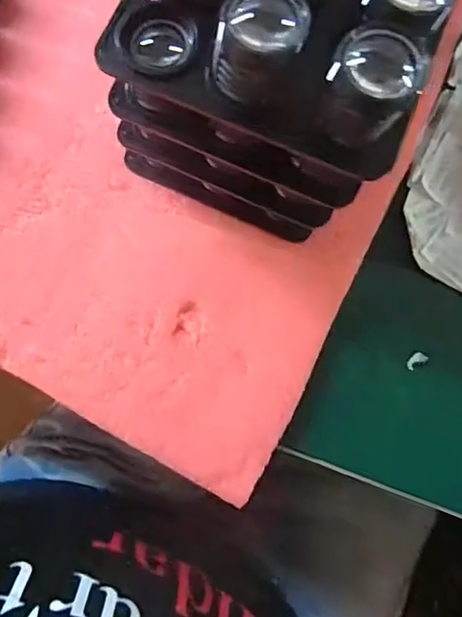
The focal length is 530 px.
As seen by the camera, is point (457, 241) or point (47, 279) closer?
point (47, 279)

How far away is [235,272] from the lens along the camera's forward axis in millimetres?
260

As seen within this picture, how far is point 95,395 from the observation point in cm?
24.9

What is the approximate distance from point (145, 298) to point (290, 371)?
7.4 cm

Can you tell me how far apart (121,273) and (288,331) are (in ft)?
0.273

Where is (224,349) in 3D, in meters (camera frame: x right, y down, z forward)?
(-0.005, 0.017, 0.257)

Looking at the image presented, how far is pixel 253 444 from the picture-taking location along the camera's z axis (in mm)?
257

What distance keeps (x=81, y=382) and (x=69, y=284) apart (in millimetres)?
46

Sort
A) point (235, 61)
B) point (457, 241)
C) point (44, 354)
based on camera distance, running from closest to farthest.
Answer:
point (235, 61) < point (44, 354) < point (457, 241)

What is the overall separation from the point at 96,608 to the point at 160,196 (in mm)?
197

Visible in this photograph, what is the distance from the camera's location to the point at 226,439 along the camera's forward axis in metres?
0.256

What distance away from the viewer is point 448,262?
27.8cm

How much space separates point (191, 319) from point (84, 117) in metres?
0.117

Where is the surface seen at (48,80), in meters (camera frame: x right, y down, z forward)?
(-0.097, -0.121, 0.254)

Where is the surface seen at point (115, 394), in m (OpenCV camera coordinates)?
(-0.054, 0.037, 0.250)

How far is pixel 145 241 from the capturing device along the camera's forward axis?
0.257 meters

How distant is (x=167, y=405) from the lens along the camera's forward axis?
0.252m

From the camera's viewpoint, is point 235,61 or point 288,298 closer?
point 235,61

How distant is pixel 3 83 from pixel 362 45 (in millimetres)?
202

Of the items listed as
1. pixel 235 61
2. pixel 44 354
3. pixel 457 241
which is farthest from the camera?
pixel 457 241

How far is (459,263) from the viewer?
0.278 meters

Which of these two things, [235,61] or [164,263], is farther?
[164,263]

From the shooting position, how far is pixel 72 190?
253 millimetres
